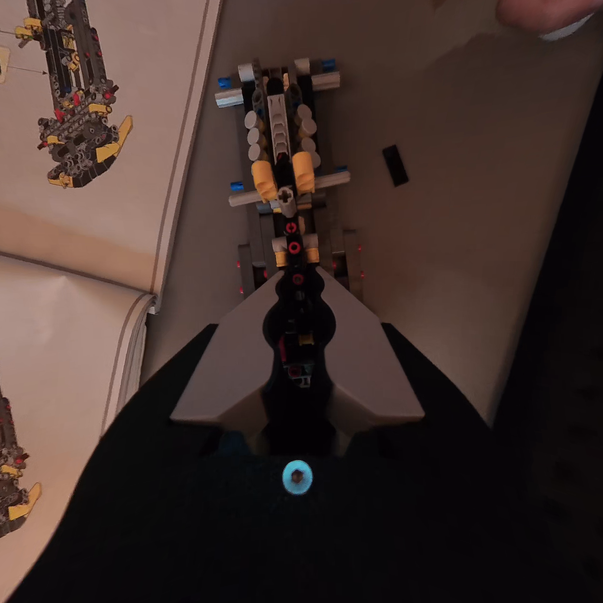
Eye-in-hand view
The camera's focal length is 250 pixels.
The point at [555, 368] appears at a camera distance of 13.7 cm.
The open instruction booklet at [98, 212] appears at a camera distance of 16.5 cm.
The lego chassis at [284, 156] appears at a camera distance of 11.3 cm.
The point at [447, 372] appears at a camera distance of 15.7 cm.
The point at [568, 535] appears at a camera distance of 13.3 cm.
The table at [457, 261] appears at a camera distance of 15.6 cm.
